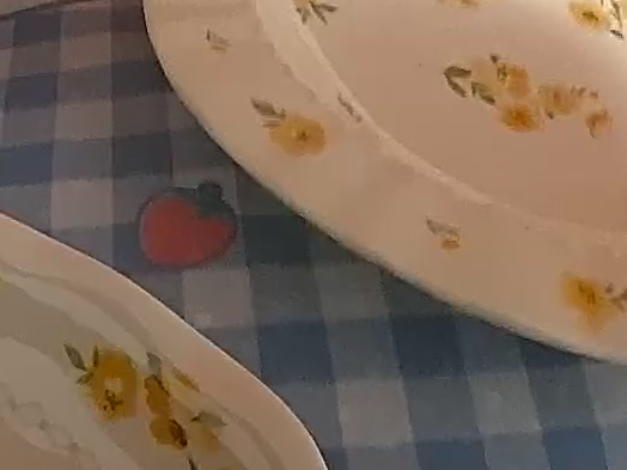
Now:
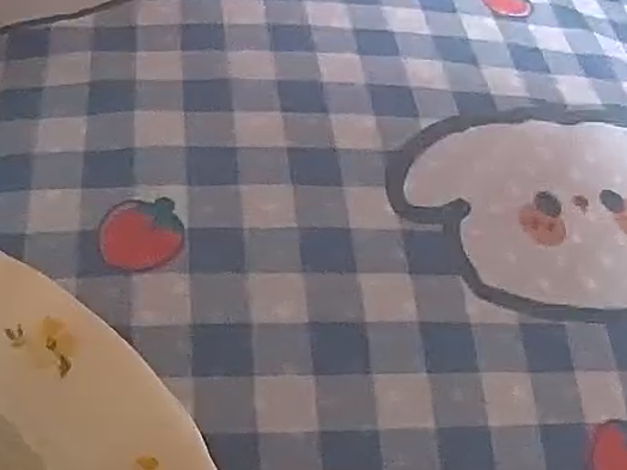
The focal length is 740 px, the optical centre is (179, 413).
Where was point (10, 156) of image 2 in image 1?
[26, 146]
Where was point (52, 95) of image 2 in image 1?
[69, 79]
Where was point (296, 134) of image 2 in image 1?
hidden
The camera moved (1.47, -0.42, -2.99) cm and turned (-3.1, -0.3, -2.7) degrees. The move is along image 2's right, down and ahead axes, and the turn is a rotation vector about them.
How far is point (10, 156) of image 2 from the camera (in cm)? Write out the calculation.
In image 1: (26, 146)
Lens distortion: too large to triangulate
Depth by eye ≈ 20.3 cm
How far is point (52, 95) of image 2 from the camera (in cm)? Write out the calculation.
In image 1: (69, 79)
Lens distortion: too large to triangulate
Depth by eye ≈ 21.2 cm
